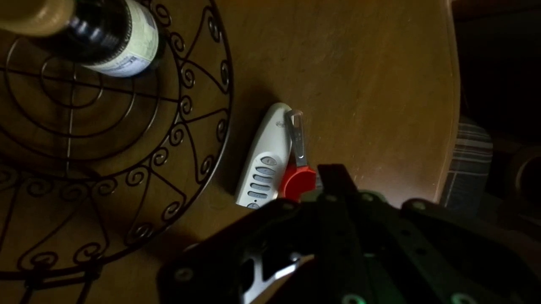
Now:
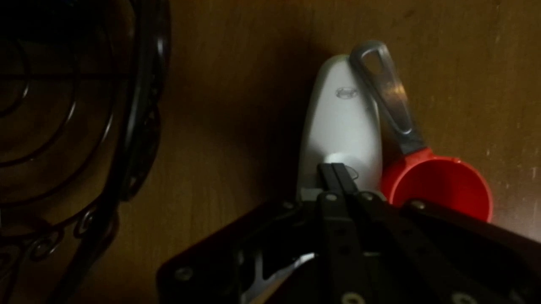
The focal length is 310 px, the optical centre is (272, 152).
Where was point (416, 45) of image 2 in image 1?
[318, 111]
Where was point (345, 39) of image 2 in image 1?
[286, 101]
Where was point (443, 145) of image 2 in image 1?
[320, 160]
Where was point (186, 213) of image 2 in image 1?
[185, 176]
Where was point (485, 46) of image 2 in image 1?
[347, 118]
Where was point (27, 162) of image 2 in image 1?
[91, 137]
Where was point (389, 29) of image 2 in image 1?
[307, 100]
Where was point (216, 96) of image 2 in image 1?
[213, 117]
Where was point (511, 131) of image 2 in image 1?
[349, 158]
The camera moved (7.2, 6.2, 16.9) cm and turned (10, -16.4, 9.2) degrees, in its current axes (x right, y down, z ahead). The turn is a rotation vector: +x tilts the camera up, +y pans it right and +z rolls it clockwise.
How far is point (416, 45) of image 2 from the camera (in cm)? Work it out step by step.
Same point in image 1: (318, 111)
Lens distortion: small
With the camera's turn undone = (318, 111) rotated by (-10, 16.4, -9.2) degrees = (411, 149)
Disparity in y = 149 - 45 = 104 px
Pixels from centre = 149 - 152 = -3 px
Depth = (focal length × move down - pixels from centre × move ahead) / disparity = (310 × 6.2 - (-3) × 16.9) / 104 = (1922 - (-50.7)) / 104 = 1972.7 / 104 = 19.0 cm
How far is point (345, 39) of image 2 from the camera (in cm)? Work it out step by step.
Same point in image 1: (286, 101)
Lens distortion: small
With the camera's turn undone = (286, 101) rotated by (-10, 16.4, -9.2) degrees = (373, 145)
Disparity in y = 145 - 39 = 106 px
Pixels from centre = 145 - 152 = -7 px
Depth = (focal length × move down - pixels from centre × move ahead) / disparity = (310 × 6.2 - (-7) × 16.9) / 106 = (1922 - (-118.3)) / 106 = 2040.3 / 106 = 19.2 cm
